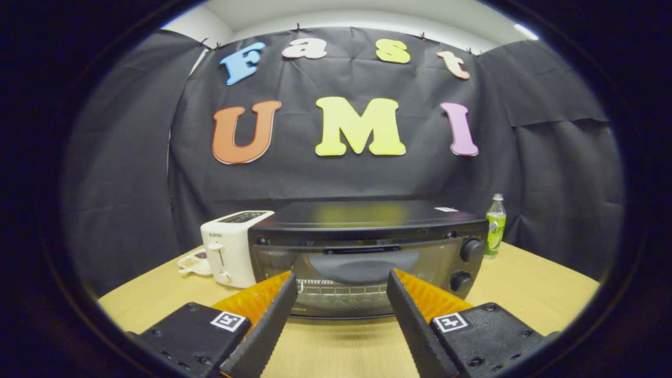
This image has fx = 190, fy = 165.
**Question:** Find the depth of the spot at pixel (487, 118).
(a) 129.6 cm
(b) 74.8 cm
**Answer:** b

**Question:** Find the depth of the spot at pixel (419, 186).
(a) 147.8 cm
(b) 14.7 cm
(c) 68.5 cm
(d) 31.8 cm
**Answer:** c

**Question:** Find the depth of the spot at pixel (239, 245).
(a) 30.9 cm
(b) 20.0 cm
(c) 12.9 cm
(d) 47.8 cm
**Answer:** a

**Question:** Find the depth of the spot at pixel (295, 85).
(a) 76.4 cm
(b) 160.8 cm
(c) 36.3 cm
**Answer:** a

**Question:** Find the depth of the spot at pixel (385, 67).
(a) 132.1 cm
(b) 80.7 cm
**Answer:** b

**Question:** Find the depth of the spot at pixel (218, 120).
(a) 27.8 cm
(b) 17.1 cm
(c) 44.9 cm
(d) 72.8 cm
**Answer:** d

